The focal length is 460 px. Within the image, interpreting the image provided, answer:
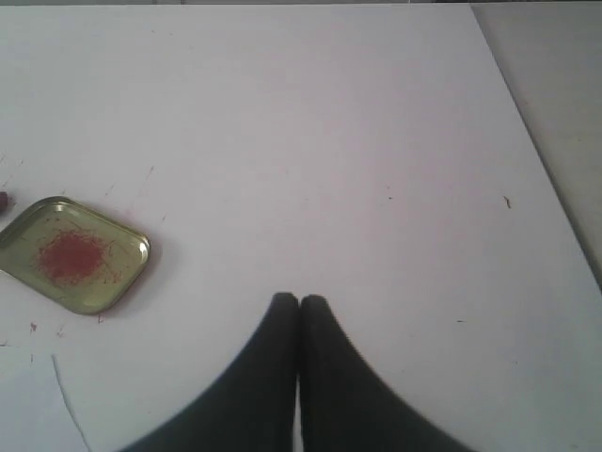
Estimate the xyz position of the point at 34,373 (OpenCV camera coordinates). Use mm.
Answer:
(-198, 124, 349)

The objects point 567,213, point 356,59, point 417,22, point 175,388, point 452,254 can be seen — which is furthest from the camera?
point 417,22

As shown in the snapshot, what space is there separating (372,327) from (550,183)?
0.240 metres

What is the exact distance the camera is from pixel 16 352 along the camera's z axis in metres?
0.358

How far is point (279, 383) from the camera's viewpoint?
7.5cm

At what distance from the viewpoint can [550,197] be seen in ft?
1.452

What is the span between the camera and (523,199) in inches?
17.36

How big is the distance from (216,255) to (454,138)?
10.70 inches

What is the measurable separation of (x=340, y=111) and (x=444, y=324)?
25.0 cm

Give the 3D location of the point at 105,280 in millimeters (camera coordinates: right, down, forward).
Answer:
(-162, 62, 391)

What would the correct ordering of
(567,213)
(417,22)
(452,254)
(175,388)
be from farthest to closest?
(417,22) → (567,213) → (452,254) → (175,388)

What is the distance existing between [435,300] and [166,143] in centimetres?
30.2

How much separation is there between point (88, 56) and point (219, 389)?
0.578 metres

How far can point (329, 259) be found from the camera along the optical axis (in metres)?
0.403

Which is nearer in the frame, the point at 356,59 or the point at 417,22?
the point at 356,59

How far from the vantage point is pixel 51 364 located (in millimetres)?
353

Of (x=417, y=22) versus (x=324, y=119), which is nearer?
(x=324, y=119)

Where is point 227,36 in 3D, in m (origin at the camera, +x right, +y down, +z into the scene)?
(-0.091, -0.213, 0.584)

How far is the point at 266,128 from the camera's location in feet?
1.618

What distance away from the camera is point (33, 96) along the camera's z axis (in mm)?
518

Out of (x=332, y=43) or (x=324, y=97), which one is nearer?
(x=324, y=97)

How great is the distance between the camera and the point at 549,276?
39.6cm

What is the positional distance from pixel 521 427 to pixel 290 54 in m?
0.447
